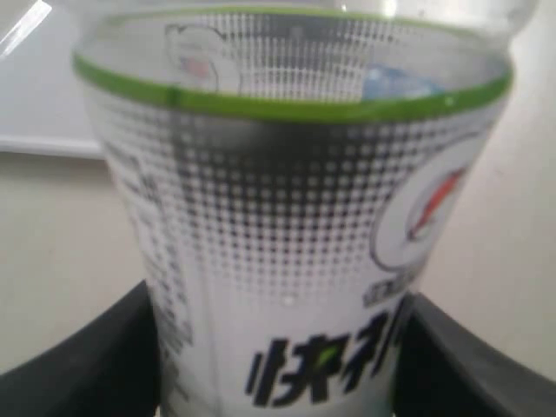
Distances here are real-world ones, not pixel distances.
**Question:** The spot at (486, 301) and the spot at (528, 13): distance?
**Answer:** About 25.8 cm

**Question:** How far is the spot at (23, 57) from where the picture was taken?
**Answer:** About 32.8 cm

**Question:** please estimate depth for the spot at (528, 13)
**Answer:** About 33.9 cm

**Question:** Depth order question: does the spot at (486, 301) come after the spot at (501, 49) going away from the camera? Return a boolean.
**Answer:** False

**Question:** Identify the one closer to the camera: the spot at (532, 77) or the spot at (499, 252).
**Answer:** The spot at (499, 252)

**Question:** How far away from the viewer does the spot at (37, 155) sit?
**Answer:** About 26.8 cm

